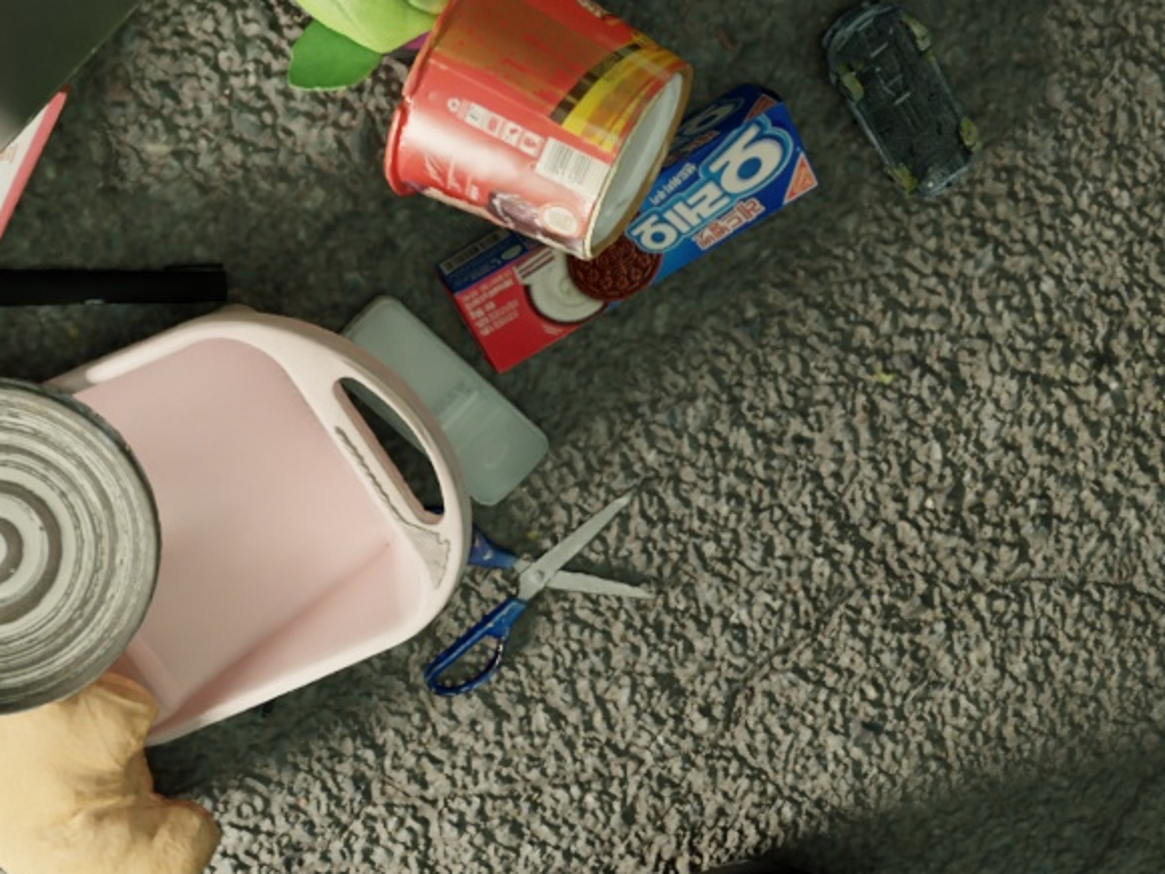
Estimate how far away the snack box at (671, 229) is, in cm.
100.3
